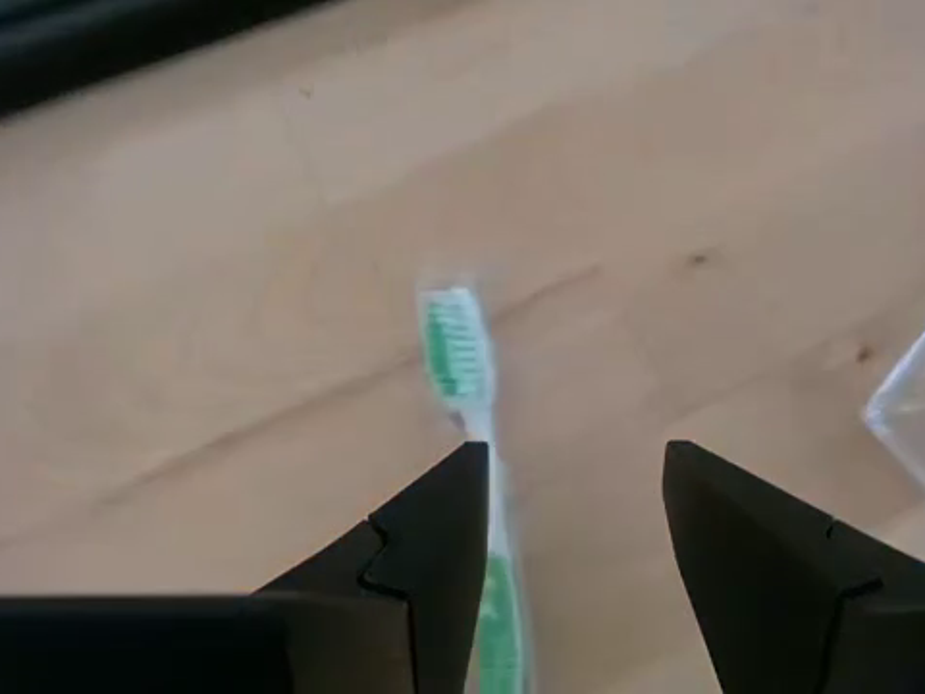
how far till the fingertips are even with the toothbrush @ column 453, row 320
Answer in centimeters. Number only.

5.1

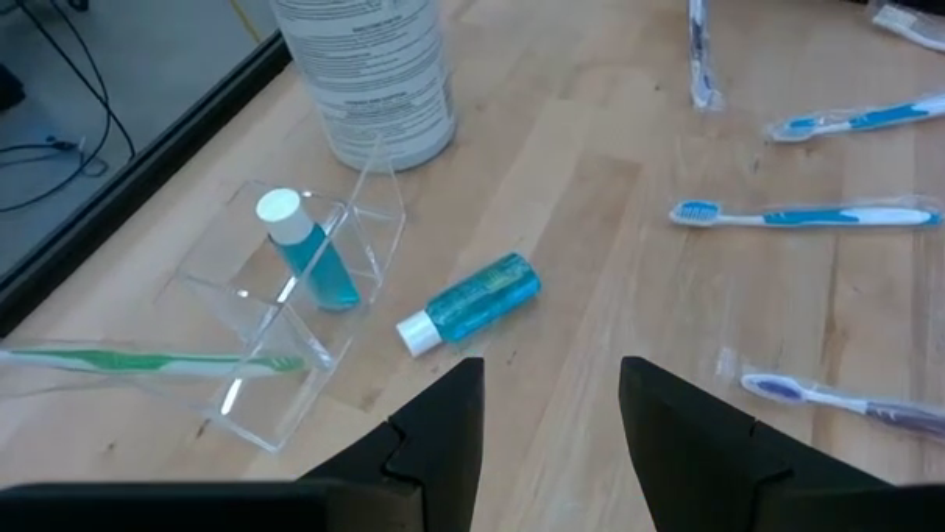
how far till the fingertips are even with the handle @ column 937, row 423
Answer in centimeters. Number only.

13.0

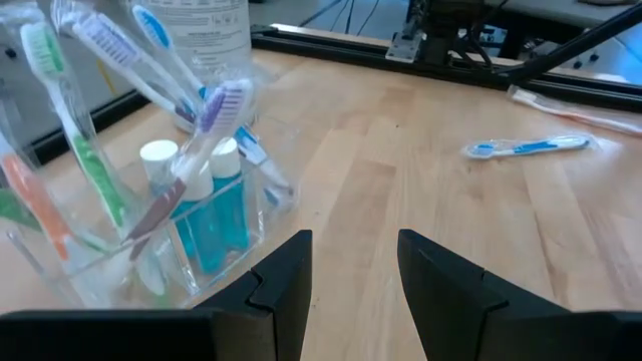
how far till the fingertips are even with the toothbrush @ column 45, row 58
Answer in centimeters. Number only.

9.3

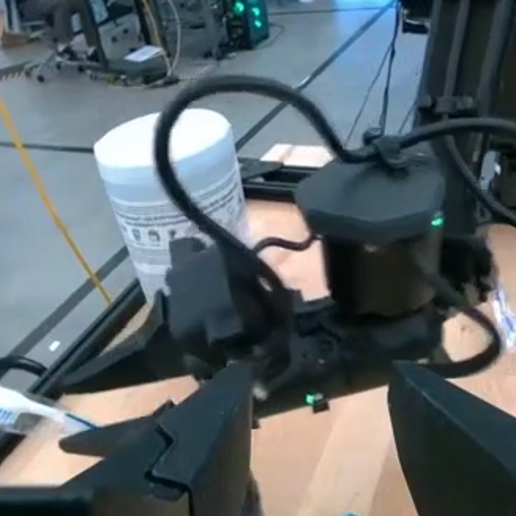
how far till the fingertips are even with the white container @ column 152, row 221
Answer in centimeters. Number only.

27.7

